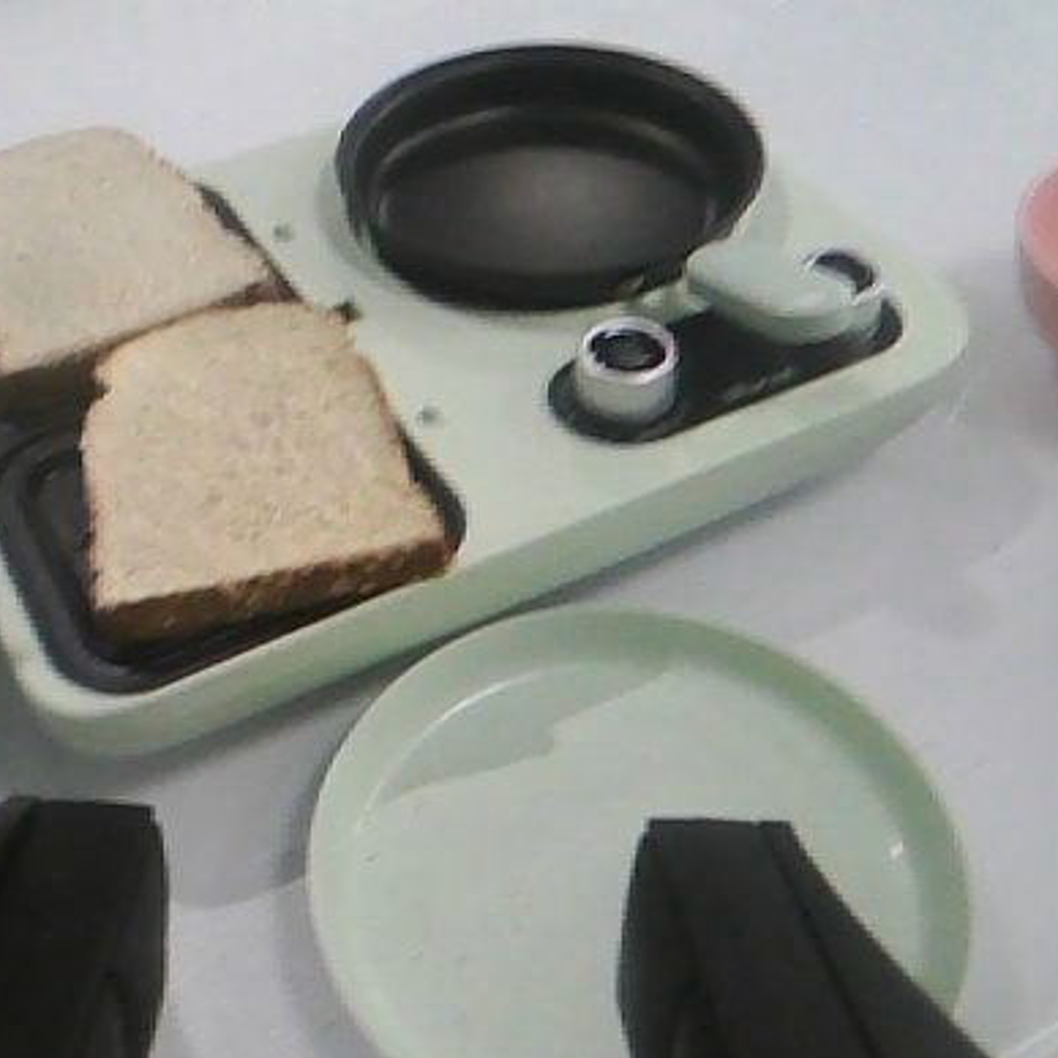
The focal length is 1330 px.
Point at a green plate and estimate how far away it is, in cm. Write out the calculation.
Pixel: (489, 797)
Edges: (363, 1027), (874, 718)
Span in the image = sqrt((874 - 363)^2 + (1027 - 718)^2) = 597 px
Real span ≈ 18.1 cm
Distance = focal length * real span / span in the image = 1330 * 18.1 / 597 = 40.3 cm
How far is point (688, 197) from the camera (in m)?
0.533
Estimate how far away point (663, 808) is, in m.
0.411
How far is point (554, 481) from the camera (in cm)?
42.9
